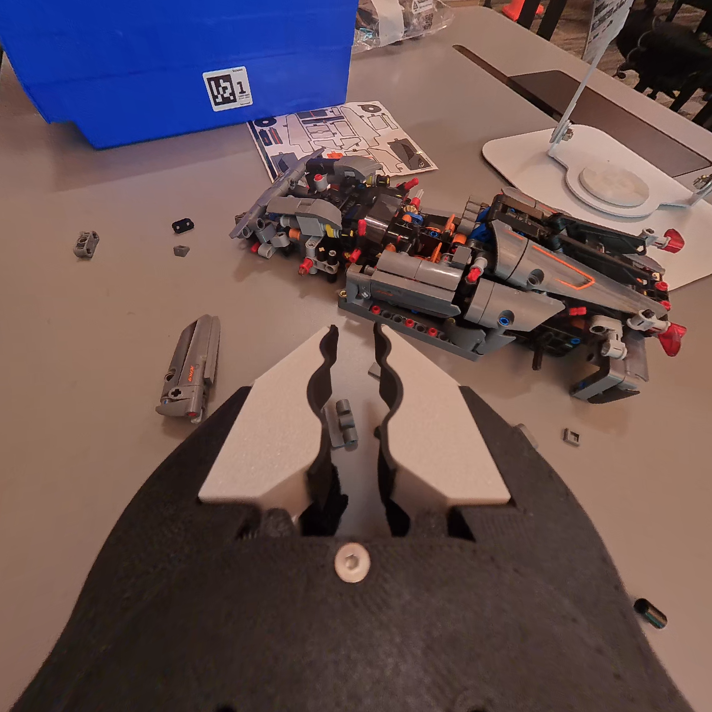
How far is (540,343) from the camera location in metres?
0.183

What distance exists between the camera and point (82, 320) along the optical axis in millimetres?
194

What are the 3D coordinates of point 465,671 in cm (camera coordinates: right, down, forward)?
(1.4, 4.1, 3.9)

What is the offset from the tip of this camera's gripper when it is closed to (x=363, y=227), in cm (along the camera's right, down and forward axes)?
(0.4, -6.3, 2.8)

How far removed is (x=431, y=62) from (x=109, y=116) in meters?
0.417

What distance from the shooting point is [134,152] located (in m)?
0.284

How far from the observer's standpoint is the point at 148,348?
0.188m

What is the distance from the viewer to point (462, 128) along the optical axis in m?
0.341

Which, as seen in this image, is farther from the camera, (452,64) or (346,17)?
(452,64)

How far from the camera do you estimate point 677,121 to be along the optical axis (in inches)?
14.96

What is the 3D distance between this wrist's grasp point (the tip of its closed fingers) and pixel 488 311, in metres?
0.073

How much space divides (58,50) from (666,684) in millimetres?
416

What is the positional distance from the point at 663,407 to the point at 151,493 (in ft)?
0.877

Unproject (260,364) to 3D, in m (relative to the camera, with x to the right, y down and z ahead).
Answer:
(-0.060, 0.005, 0.187)

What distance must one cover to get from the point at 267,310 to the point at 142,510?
0.528ft

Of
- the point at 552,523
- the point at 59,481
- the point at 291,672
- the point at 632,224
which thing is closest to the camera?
the point at 291,672

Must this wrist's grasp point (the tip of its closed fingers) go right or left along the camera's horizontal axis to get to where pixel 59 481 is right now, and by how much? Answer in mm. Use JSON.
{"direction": "left", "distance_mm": 149}

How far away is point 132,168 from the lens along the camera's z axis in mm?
273

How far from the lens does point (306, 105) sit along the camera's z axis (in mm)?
331

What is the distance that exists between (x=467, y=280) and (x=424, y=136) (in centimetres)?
24.8

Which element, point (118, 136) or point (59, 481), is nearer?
point (59, 481)

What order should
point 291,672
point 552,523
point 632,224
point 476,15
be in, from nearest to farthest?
point 291,672 < point 552,523 < point 632,224 < point 476,15

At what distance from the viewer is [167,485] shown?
0.065m

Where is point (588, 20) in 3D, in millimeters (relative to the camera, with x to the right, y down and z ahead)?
(2205, -3187, 2835)

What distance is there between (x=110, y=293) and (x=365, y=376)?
7.28 inches

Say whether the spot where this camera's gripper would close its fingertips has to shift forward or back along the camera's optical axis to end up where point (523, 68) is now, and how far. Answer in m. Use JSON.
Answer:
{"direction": "forward", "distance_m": 0.282}

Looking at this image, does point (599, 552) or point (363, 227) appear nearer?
point (599, 552)
